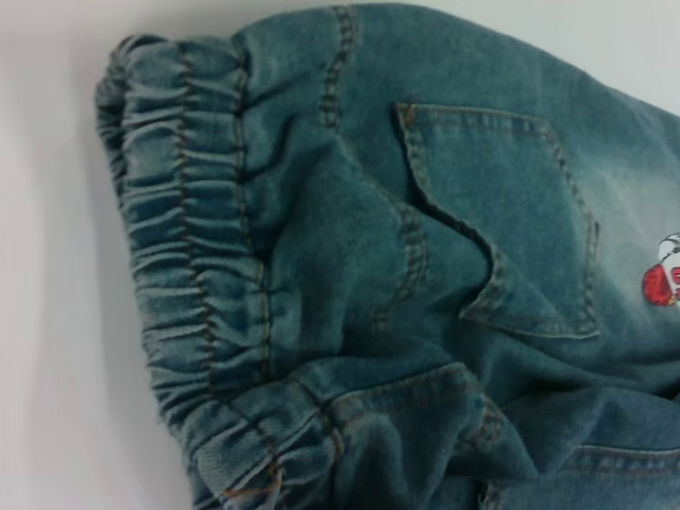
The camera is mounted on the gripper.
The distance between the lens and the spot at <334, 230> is 0.21 meters.
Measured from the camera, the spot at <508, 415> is 0.25 meters away.
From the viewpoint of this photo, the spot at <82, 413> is 0.18 meters away.
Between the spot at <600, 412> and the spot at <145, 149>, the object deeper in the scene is the spot at <600, 412>.
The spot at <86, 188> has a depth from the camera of 0.20 meters.
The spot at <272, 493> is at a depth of 0.18 meters.
